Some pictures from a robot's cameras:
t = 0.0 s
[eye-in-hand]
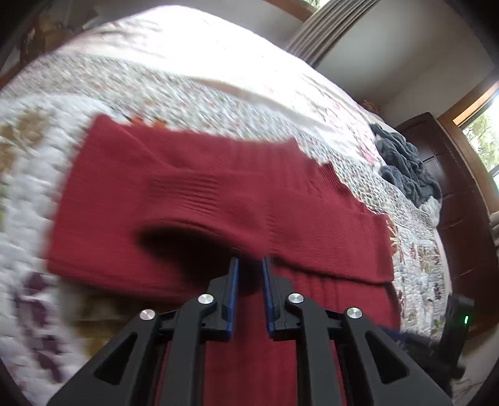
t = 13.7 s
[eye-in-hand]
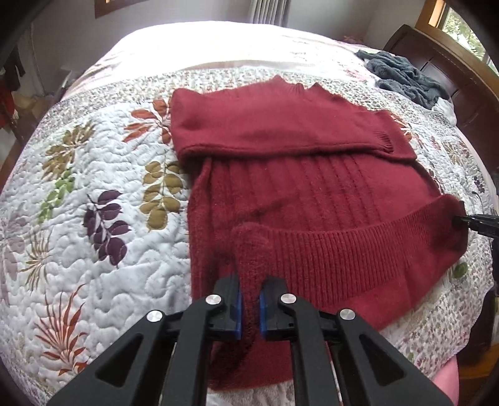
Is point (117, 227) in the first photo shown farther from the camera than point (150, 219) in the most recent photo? No.
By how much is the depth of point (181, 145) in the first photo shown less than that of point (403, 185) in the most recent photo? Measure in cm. 4.3
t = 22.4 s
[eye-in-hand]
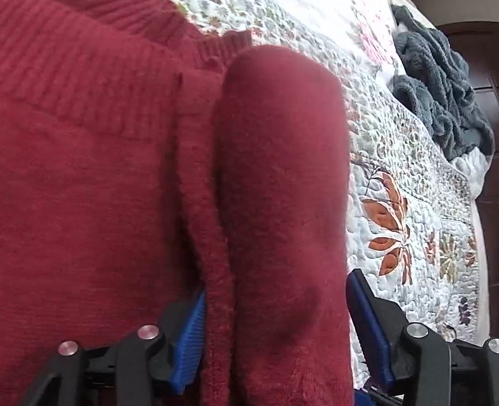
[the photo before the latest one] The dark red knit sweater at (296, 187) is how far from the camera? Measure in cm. 20.8
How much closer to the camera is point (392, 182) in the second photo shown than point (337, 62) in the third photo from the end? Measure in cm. 89.1
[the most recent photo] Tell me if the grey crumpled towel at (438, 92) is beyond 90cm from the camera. No.
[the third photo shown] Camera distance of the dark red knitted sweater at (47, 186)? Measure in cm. 8.8
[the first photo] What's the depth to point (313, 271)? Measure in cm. 21.8
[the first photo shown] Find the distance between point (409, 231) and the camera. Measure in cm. 52.0
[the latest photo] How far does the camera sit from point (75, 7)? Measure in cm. 10.8
